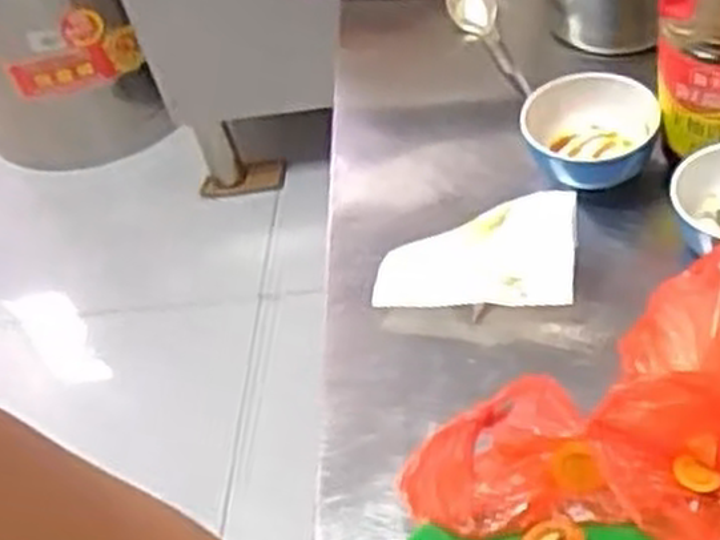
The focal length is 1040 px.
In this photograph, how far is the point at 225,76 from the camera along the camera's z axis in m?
1.867

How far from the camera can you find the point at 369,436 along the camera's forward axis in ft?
2.268

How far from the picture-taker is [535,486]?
60.9 centimetres

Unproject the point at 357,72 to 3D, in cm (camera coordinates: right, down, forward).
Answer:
(0.3, -18.8, 102.6)

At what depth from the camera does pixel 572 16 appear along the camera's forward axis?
0.956 m

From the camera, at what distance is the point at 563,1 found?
39.25 inches

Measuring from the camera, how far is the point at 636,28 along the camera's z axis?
930 mm

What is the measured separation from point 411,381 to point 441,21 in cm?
41.6

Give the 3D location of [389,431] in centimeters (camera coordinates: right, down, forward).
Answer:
(2.2, 10.5, 69.0)

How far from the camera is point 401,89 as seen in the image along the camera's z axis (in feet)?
3.367

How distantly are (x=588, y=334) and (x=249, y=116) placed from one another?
1280 millimetres

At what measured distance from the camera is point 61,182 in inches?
84.66

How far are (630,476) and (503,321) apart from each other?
18.1cm

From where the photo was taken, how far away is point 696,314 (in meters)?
0.656

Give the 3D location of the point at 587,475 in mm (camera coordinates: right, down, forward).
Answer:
(135, 122, 604)
